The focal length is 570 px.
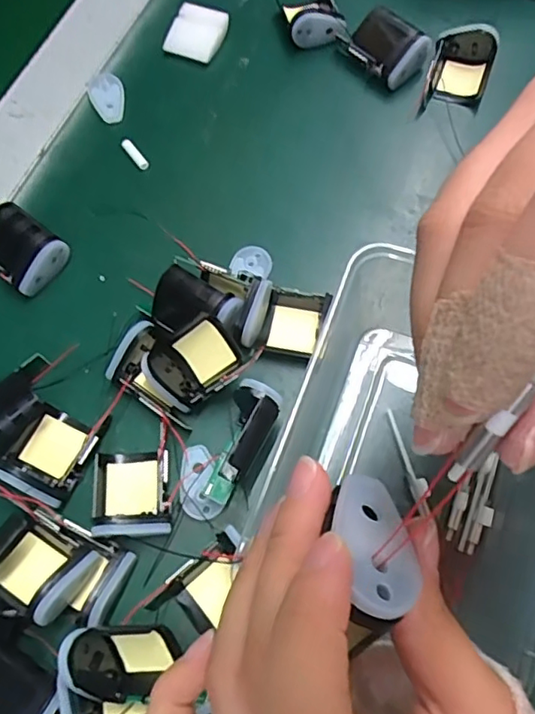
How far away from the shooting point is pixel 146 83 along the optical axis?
0.370 metres

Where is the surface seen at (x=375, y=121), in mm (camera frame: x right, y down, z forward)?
(67, -147, 357)

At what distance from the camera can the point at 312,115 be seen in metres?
0.359

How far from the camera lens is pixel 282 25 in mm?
382

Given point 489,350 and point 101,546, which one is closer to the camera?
point 489,350

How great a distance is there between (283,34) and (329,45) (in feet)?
0.105

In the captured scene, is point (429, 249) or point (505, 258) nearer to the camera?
point (505, 258)

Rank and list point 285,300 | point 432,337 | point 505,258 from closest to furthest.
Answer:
point 505,258, point 432,337, point 285,300

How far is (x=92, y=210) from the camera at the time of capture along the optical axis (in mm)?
338

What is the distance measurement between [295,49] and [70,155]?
162mm

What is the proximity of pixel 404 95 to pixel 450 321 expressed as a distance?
304 millimetres

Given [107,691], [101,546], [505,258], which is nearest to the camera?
[505,258]

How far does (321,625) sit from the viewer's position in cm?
10.6

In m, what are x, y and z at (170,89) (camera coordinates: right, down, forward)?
(-0.063, -0.173, 0.370)

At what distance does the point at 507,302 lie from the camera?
0.296 ft

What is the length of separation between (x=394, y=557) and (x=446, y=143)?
11.25 inches

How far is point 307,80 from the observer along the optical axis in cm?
37.1

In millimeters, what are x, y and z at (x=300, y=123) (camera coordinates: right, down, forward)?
(21, -146, 358)

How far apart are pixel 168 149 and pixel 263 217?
0.078 metres

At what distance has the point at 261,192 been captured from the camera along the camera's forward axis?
1.120 ft

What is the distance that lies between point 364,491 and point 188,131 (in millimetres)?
286

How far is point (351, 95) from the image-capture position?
36.2cm

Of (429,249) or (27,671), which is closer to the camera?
(429,249)
